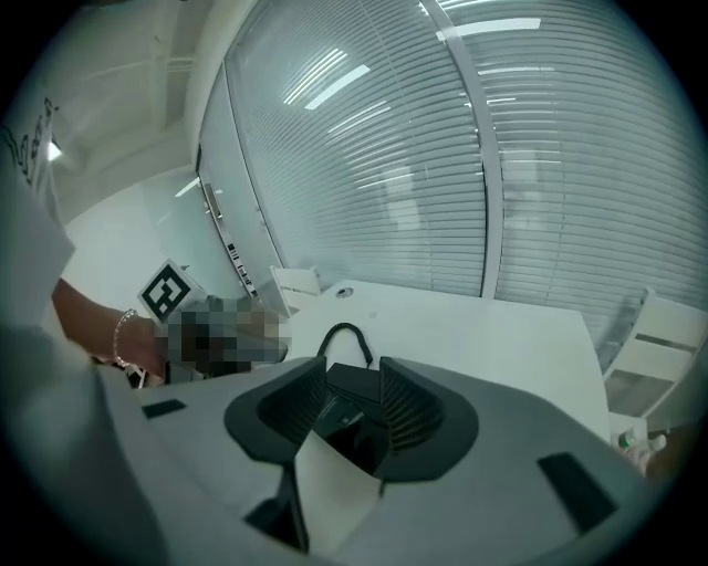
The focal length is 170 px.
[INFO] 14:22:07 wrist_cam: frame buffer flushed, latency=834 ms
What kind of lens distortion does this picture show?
Strong fisheye distortion
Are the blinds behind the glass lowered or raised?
Lowered
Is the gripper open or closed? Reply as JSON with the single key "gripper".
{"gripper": "open"}
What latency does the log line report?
834 ms
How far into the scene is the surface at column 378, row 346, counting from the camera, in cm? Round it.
35
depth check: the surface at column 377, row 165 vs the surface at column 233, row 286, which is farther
surface at column 233, row 286
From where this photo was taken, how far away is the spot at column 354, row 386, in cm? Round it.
21
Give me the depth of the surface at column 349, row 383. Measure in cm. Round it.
22
